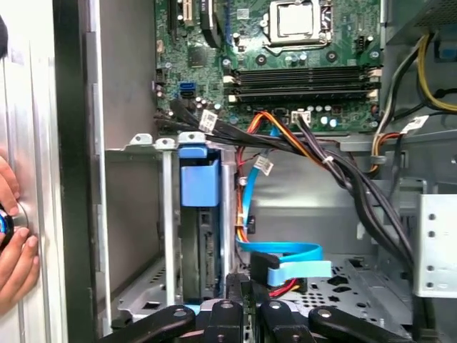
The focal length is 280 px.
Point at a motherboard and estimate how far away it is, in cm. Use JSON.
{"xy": [289, 58], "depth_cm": 30.4}
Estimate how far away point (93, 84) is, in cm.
17.4
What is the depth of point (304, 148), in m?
0.25
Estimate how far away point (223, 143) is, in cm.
26.1
